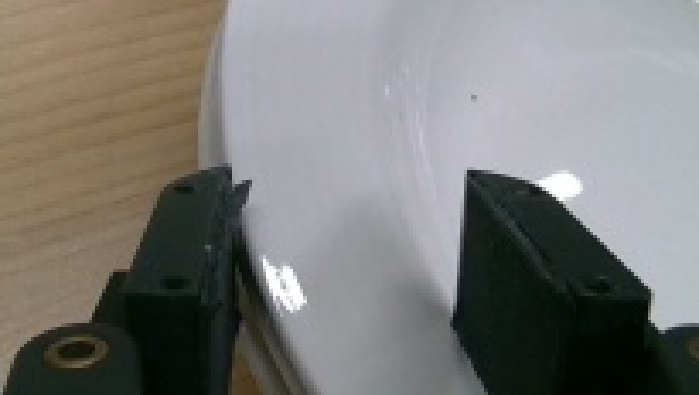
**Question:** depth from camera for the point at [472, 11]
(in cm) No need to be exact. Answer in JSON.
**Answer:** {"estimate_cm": 18}

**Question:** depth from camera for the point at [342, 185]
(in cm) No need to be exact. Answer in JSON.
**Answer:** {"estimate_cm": 10}

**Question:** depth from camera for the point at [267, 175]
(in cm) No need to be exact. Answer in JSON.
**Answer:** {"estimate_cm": 10}

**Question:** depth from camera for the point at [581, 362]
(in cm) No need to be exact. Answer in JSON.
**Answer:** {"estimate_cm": 7}

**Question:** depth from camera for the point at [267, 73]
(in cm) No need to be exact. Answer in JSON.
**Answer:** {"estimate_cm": 11}

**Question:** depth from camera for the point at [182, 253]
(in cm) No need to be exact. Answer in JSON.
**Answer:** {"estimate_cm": 8}

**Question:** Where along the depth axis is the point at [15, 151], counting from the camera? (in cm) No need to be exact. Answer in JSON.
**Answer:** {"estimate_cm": 15}

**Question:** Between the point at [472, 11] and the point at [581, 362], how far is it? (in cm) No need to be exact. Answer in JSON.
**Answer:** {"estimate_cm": 12}

